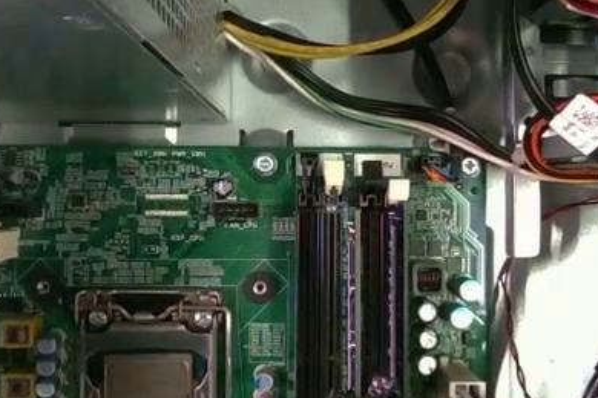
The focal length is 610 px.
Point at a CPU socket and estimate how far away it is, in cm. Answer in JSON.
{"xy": [147, 368], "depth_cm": 20.6}
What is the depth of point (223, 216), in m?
0.213
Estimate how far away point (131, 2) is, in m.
0.091
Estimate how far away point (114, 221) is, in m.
0.212
